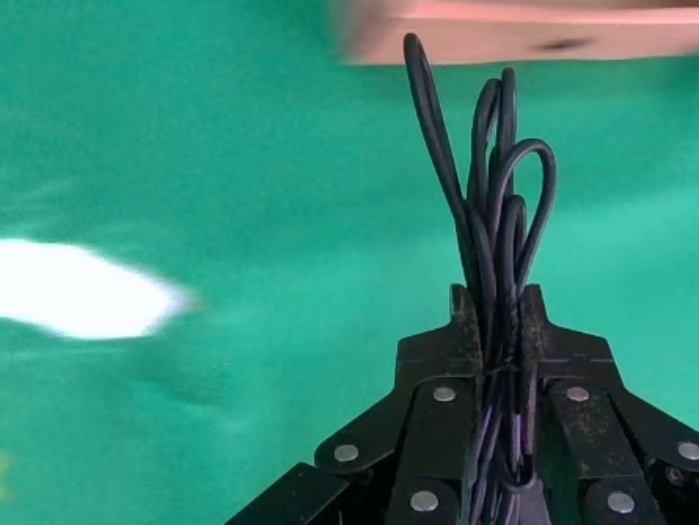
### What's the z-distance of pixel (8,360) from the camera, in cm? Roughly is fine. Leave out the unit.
25

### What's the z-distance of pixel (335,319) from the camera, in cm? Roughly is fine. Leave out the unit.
28

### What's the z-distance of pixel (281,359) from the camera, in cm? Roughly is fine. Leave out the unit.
27

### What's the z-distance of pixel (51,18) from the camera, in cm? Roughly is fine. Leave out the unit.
26

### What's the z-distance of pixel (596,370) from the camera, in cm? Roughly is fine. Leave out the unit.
12

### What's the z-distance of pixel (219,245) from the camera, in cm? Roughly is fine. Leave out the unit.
27

